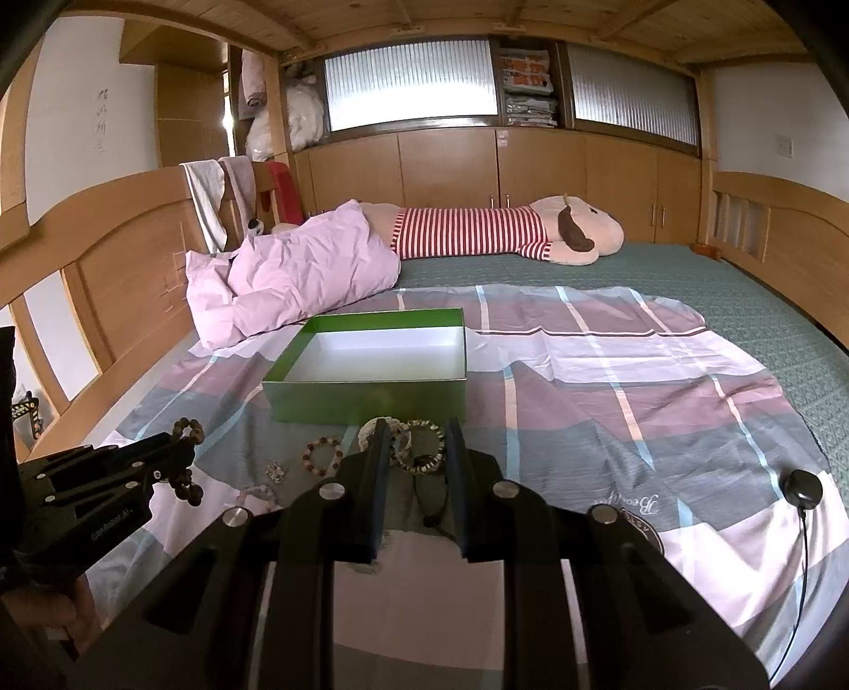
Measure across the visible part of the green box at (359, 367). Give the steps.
Physical span: about 30.3 cm
Edges: (269, 370), (466, 364)
Span in pixels = sqrt((466 - 269)^2 + (370 - 364)^2) = 197 px
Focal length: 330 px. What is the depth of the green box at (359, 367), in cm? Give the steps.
Depth = focal length * physical span / span in pixels = 330 * 30.3 / 197 = 50.8 cm
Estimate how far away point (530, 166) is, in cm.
110.0
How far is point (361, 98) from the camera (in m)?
1.074
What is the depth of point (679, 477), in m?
0.268
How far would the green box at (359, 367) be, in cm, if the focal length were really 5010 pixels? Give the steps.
Depth = focal length * physical span / span in pixels = 5010 * 30.3 / 197 = 770.6 cm
